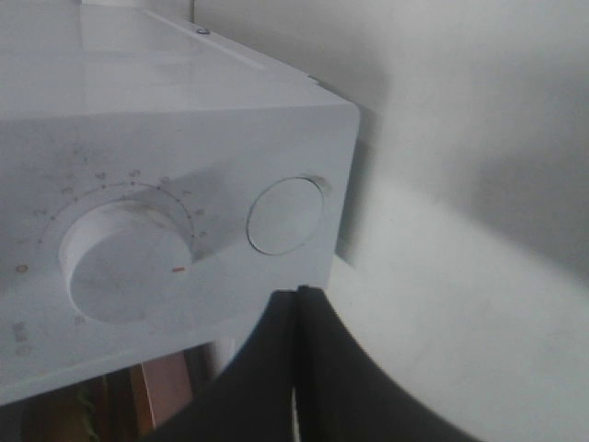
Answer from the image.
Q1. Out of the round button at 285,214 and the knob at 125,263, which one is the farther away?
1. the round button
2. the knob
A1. 1

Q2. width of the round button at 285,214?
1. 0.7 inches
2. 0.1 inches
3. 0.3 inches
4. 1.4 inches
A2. 4

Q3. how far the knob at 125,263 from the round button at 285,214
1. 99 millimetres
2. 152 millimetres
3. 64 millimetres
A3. 3

